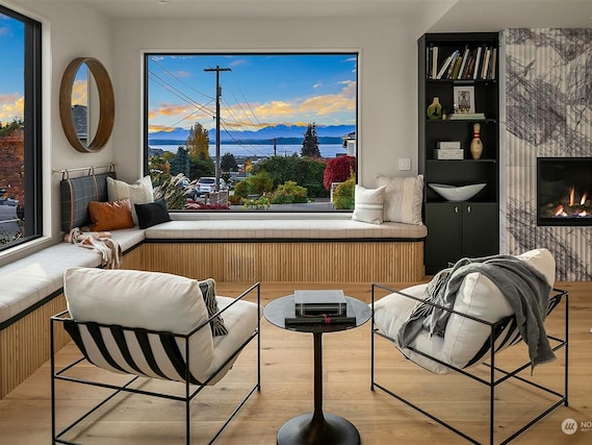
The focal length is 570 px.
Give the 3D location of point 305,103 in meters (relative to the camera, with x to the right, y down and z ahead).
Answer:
(0.10, -1.29, 6.22)

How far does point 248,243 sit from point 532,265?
128 inches

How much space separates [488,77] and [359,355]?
11.0 feet

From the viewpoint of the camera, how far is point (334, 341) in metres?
3.79

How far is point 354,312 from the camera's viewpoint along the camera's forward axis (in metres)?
2.61

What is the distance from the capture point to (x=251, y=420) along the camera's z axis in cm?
267

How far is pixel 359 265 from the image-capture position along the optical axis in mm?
5420

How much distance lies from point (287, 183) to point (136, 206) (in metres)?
1.67

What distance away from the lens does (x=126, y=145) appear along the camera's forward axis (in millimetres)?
6067

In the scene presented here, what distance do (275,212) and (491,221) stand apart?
224 centimetres

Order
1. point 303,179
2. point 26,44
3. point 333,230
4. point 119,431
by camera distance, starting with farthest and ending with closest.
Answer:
point 303,179 > point 333,230 > point 26,44 > point 119,431

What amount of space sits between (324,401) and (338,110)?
156 inches

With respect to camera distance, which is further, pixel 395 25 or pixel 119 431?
pixel 395 25

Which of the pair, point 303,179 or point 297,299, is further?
point 303,179

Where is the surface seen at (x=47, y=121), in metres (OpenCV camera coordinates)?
(-1.96, -0.80, 4.53)

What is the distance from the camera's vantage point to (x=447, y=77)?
18.4 ft

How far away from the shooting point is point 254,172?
6.32 m

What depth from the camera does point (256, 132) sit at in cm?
625

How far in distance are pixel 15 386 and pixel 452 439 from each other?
7.34ft

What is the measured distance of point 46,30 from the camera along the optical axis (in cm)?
454

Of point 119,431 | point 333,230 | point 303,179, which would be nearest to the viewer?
point 119,431

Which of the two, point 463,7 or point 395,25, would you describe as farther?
point 395,25

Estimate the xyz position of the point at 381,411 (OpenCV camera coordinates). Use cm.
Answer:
(41, 91, 276)
